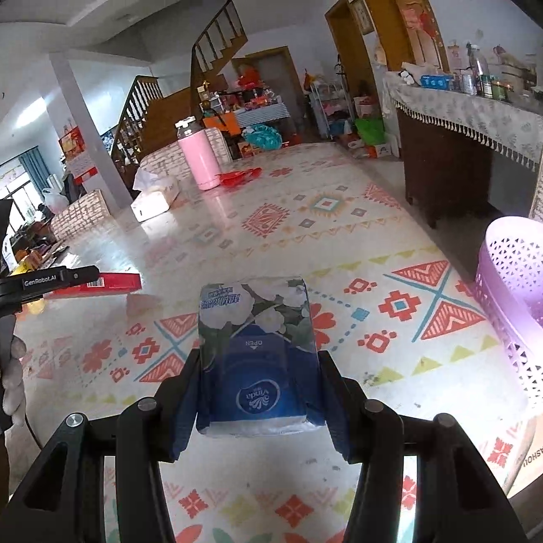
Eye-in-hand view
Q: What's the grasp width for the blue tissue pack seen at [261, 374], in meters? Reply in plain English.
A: A gripper closing on the blue tissue pack seen at [261, 374] needs an opening of about 0.049 meters.
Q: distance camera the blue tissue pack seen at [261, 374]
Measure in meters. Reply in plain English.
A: In this image, the depth of the blue tissue pack seen at [261, 374] is roughly 0.099 meters.
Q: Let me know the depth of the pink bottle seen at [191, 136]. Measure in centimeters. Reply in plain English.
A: Seen from the camera, the pink bottle seen at [191, 136] lies at a depth of 48.9 centimeters.
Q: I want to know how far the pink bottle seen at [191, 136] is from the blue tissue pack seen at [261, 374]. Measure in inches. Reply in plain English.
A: The distance of the pink bottle seen at [191, 136] from the blue tissue pack seen at [261, 374] is about 22.1 inches.
